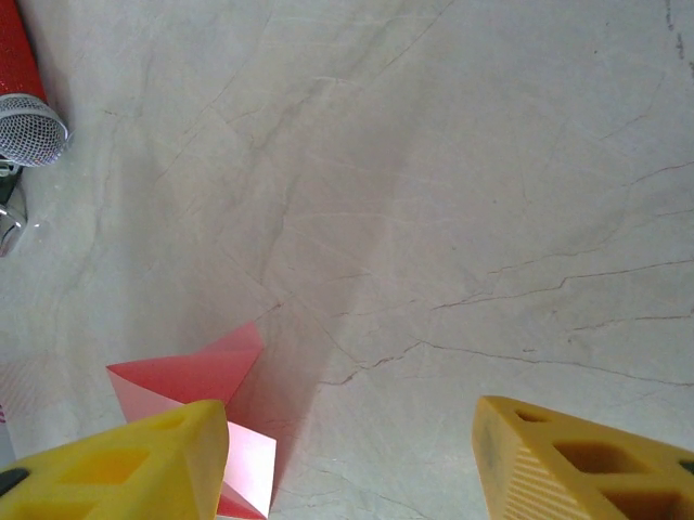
- Determine if the paper at (150,387) is positioned left of the end effector.
(A) Yes (B) No
- A
- Project the fingertip-to-paper at (150,387) vector onto the approach axis: how long is it?
(A) 17.7 cm (B) 9.8 cm (C) 5.4 cm
- B
